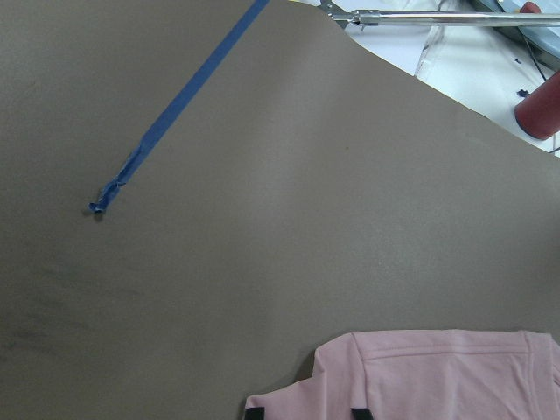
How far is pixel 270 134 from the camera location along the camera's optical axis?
0.295 metres

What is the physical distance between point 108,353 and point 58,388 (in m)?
0.026

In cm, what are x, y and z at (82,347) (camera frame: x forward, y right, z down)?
(20.1, -9.8, 6.7)

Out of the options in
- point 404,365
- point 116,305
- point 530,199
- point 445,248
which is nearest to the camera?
point 116,305

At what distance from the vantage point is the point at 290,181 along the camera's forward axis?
0.282 metres

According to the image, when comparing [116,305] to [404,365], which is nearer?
[116,305]

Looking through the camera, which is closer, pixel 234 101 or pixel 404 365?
pixel 404 365

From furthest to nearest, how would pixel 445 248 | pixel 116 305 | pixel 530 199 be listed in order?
pixel 530 199, pixel 445 248, pixel 116 305

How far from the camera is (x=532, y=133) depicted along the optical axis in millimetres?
564

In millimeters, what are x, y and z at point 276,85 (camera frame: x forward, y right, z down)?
(319, -3, -99)

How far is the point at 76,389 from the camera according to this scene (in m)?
0.193

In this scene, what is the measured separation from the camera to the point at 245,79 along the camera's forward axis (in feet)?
1.023

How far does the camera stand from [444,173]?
33.0cm

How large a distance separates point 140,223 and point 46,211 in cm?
5.0

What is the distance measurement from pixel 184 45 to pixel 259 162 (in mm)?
113

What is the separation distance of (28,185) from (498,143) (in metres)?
0.369

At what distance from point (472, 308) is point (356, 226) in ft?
0.321

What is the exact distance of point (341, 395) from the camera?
8.96 inches

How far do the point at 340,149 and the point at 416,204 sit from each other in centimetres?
7.0

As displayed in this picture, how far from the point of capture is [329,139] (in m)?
0.310

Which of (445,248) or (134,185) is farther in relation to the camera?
(445,248)

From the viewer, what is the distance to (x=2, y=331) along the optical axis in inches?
7.64

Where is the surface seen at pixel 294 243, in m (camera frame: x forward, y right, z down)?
(0.261, 0.009, 0.020)
